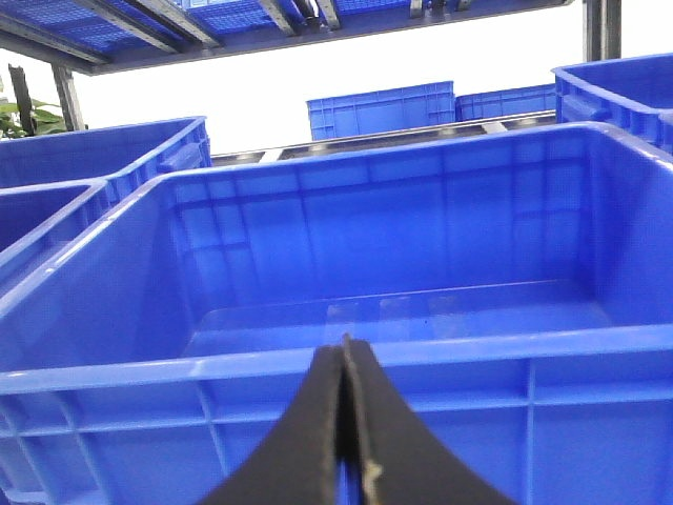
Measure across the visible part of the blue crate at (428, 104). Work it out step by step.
Real size ≈ 42.3 cm
Edges: (310, 121), (453, 101)
Apparent size = √((453 - 310)² + (121 - 101)²) = 144 px
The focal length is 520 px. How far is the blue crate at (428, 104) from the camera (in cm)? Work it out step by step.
Distance from the camera = focal length × real size / apparent size = 520 × 42.3 / 144 = 152.8 cm
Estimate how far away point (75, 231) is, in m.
0.458
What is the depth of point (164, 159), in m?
0.652
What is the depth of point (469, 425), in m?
0.225
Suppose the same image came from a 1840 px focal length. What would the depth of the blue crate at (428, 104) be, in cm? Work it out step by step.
Distance from the camera = focal length × real size / apparent size = 1840 × 42.3 / 144 = 540.5 cm
